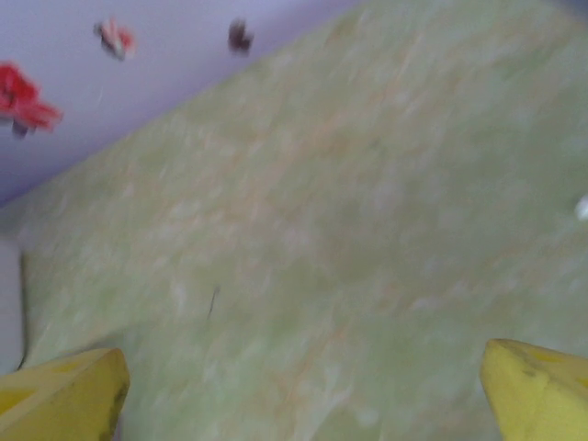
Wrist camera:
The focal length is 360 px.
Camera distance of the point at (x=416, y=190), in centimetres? 27.3 centimetres
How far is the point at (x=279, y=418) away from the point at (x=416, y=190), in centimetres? 18.7 centimetres
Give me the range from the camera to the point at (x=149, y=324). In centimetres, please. 31.2 centimetres
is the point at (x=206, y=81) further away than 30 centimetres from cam yep
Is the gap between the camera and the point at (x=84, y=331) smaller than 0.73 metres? yep
